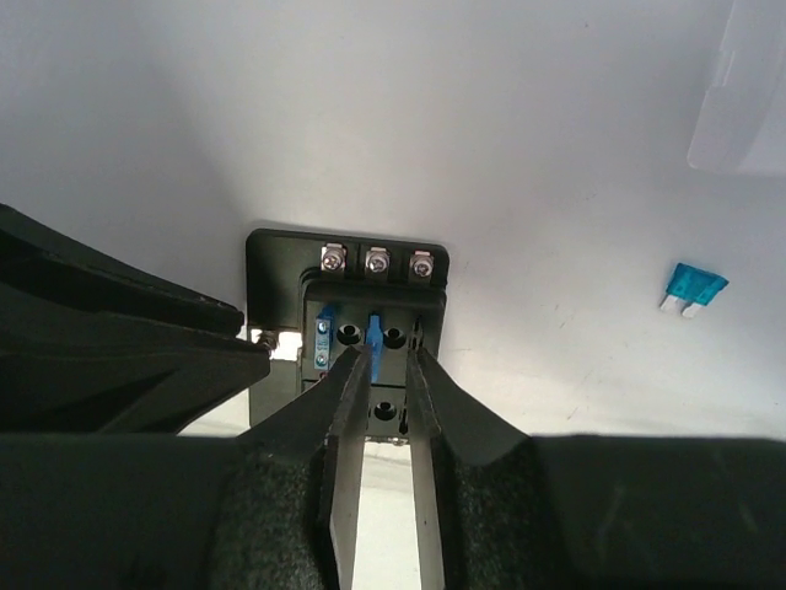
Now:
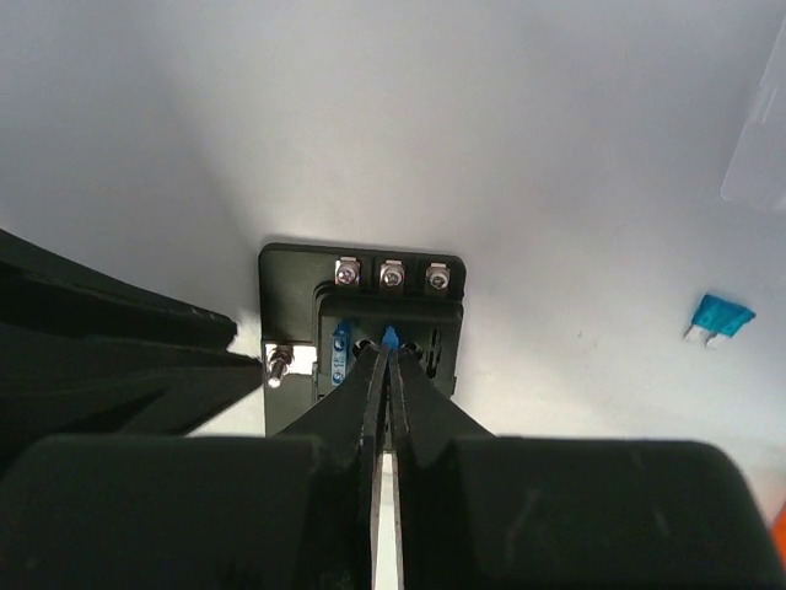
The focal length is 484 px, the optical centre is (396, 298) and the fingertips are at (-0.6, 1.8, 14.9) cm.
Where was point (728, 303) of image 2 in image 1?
[701, 271]
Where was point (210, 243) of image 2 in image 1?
[199, 230]
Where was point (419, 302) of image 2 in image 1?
[403, 289]
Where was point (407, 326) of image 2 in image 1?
[390, 312]
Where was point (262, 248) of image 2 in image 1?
[249, 234]
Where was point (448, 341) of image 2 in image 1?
[431, 327]
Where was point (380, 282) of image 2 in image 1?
[365, 268]
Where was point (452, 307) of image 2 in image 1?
[435, 295]
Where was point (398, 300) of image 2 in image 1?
[382, 287]
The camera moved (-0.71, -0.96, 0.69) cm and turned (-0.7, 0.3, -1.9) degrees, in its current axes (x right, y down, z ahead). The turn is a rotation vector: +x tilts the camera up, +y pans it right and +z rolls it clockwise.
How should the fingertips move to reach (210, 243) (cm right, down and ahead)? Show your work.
In image 1: (199, 230)
Lens distortion: small
Without the rotation = (199, 230) rotated by (0.7, -0.3, 1.9) degrees = (198, 217)
Parallax in y = 217 - 243 = -26 px
Pixels from centre = 217 - 298 = -81 px
Depth = (focal length · move down - pixels from centre · move ahead) / parallax = (484 · (-0.96) - (-81) · 0.69) / (-26) = (-464.64 - (-55.89)) / (-26) = -408.75 / (-26) = 15.7 cm
Right of the camera = (x - centre x) · depth / focal length = (210 - 396) · 15.7 / 484 = -6.0 cm
Down from the camera = (y - centre y) · depth / focal length = (243 - 298) · 15.7 / 484 = -1.8 cm
From the fingertips = (right, down, depth) - fingertips = (-6.0, -1.8, 15.7) - (-0.6, 1.8, 14.9) = (-5.4, -3.6, 0.8) cm
Between the fingers? no
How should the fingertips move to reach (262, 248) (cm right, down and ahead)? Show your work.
In image 1: (249, 234)
Lens distortion: small
Without the rotation = (249, 234) rotated by (0.7, -0.3, 1.9) degrees = (248, 223)
Parallax in y = 223 - 248 = -25 px
Pixels from centre = 223 - 298 = -75 px
Depth = (focal length · move down - pixels from centre · move ahead) / parallax = (484 · (-0.96) - (-75) · 0.69) / (-25) = (-464.64 - (-51.75)) / (-25) = -412.89 / (-25) = 16.5 cm
Right of the camera = (x - centre x) · depth / focal length = (262 - 396) · 16.5 / 484 = -4.6 cm
Down from the camera = (y - centre y) · depth / focal length = (248 - 298) · 16.5 / 484 = -1.7 cm
From the fingertips = (right, down, depth) - fingertips = (-4.6, -1.7, 16.5) - (-0.6, 1.8, 14.9) = (-4.0, -3.5, 1.6) cm
Between the fingers? no
